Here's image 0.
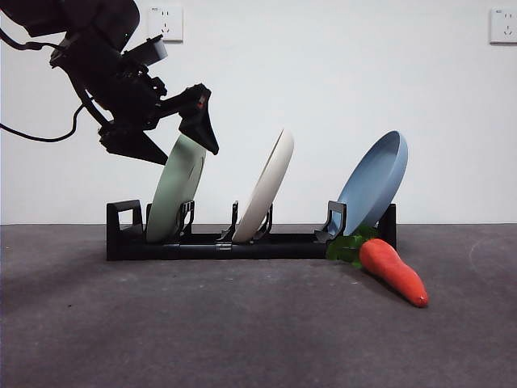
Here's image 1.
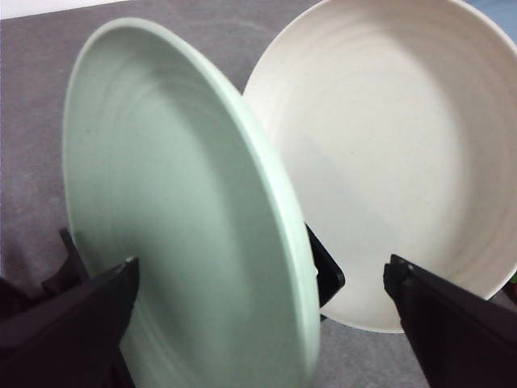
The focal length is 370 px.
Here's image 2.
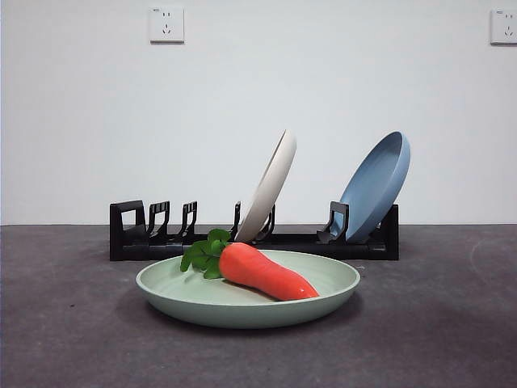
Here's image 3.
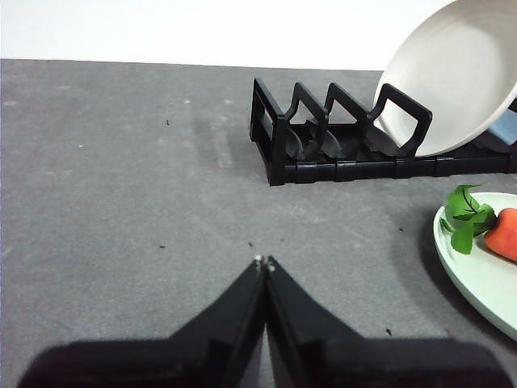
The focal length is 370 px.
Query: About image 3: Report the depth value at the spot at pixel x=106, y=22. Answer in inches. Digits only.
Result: 25.6
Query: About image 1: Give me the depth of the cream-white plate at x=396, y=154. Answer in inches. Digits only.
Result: 9.0
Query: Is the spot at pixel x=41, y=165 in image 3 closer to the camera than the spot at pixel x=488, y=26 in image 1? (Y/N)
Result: N
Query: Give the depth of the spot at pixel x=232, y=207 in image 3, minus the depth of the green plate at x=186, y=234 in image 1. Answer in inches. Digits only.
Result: 7.0
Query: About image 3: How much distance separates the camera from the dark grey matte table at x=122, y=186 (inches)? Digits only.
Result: 14.3
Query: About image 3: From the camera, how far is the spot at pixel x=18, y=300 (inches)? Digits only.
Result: 9.7
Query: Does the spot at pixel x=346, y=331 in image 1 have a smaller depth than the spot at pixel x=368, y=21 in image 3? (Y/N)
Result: Y
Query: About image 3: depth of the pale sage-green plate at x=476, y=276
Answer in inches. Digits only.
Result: 11.9
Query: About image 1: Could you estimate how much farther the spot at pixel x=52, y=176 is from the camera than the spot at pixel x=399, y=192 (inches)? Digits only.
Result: 3.5
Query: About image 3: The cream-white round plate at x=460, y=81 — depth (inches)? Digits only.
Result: 16.9
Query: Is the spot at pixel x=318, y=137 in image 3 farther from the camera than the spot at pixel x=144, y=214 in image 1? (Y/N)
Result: Y
